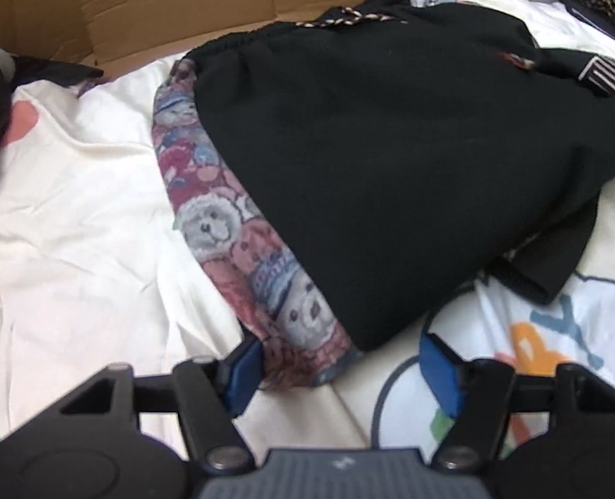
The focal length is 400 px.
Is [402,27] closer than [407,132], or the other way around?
[407,132]

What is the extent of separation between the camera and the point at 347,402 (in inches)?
6.22

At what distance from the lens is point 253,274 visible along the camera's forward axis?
0.161 m

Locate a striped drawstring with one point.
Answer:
(347, 17)

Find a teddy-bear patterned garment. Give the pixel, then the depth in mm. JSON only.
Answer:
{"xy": [241, 246], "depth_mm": 167}

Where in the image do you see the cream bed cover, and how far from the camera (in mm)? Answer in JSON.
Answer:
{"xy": [72, 204], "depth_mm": 251}

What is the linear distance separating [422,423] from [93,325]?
0.171 meters

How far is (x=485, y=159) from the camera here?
192 mm

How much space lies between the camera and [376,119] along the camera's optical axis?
259 millimetres

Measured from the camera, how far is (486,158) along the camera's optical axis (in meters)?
0.192

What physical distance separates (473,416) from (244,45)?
1.196 feet

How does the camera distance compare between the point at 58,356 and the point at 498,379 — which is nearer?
the point at 498,379

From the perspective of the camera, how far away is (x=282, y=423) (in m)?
0.150

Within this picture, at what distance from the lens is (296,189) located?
187 millimetres

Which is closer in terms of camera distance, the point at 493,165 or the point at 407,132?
the point at 493,165

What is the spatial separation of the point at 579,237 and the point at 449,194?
87 millimetres

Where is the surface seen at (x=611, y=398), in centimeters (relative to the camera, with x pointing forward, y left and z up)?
(6.4, -6.8, -3.5)

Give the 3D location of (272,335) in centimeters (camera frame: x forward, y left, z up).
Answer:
(14.6, 1.4, -3.3)

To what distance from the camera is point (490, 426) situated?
0.219ft

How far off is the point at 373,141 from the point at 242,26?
42.7 centimetres
